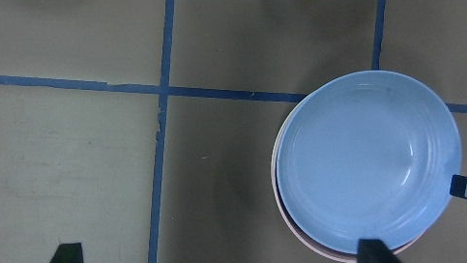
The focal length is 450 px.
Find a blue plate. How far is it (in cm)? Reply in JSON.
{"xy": [367, 149], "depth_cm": 51.6}
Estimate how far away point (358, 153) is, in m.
0.52
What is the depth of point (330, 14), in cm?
51.6
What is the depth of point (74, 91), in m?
0.51
